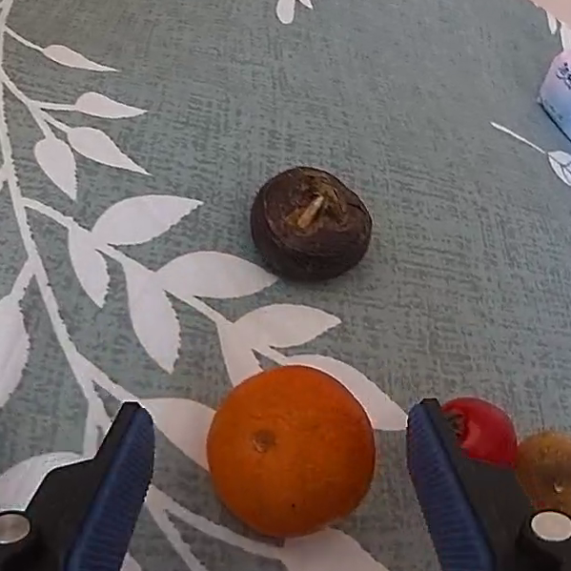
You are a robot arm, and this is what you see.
If this picture were rotated 90 degrees counterclockwise, which of the red fruit near (484, 432) or the dark brown fruit near (310, 225) would be further left? Answer: The dark brown fruit.
After img = np.fliplr(img), which side of the orange near (288, 440) is the red fruit near (484, 432) on, right or left? Answer: Left.
If rows were numbered upward starting from the bottom edge, which of the red fruit near (484, 432) or the dark brown fruit near (310, 225) would be in a higher-numbered row? Answer: The dark brown fruit.
In a top-bottom mirrored copy of this photo, which side shows the red fruit near (484, 432), left or right? Answer: Right.
If a photographer sorted just the dark brown fruit near (310, 225) and the orange near (288, 440) into near and far layers, would the orange near (288, 440) go in the foreground or the background? Answer: The foreground.
